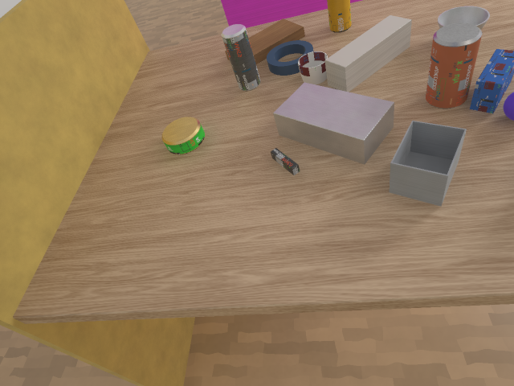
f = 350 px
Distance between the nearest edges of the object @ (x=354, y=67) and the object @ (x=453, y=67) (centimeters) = 12.6
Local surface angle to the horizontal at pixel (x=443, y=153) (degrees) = 90
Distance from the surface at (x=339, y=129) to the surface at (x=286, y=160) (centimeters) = 10.2
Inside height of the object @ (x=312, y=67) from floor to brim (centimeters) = 3.9
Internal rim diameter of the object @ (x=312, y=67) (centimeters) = 6.0
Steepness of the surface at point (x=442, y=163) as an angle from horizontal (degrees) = 0
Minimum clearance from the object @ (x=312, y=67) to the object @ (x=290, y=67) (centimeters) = 1.5
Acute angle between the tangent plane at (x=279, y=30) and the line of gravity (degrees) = 90
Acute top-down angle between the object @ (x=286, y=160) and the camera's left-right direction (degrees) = 55
